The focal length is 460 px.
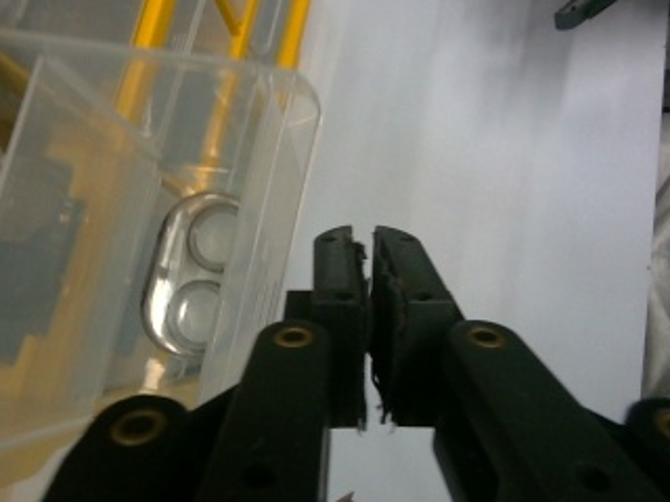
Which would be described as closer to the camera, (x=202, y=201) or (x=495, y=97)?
(x=202, y=201)

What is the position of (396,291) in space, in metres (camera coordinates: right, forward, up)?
(0.011, 0.086, -0.008)

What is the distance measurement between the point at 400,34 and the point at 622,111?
0.211m

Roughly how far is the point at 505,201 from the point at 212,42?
0.882ft

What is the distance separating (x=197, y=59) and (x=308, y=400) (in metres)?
0.095

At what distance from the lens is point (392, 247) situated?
10.3 cm

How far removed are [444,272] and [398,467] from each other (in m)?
0.163

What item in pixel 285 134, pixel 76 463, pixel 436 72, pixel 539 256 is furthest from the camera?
pixel 436 72

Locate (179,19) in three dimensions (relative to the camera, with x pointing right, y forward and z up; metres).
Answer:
(-0.078, 0.225, 0.116)

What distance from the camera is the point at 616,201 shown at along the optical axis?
393 millimetres

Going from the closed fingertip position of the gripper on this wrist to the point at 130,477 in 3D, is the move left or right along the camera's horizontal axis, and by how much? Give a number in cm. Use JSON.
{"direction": "left", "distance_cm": 2.9}

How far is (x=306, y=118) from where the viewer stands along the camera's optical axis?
114mm

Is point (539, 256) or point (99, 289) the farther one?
point (539, 256)

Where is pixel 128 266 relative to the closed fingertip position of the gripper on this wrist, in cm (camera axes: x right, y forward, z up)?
(-10.5, 10.2, 0.0)

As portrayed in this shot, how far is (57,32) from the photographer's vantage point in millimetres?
152

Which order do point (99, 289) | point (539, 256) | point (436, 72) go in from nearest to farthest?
point (99, 289) < point (539, 256) < point (436, 72)

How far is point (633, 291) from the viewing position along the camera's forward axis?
37.8cm

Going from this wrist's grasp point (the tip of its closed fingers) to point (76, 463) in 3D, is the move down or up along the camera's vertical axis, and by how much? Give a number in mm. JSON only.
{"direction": "down", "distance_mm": 17}

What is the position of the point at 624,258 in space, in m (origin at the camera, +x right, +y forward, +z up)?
(0.241, 0.383, -0.006)

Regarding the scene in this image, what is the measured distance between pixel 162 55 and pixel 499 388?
0.363 ft

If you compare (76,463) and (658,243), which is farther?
(658,243)

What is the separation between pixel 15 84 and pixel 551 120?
403mm

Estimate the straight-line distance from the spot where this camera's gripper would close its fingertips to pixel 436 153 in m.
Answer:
0.324

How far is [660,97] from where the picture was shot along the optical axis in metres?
0.410

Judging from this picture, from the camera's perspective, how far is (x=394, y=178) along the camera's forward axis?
16.13 inches

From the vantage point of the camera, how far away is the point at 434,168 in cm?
40.9

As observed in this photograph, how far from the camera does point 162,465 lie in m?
0.052
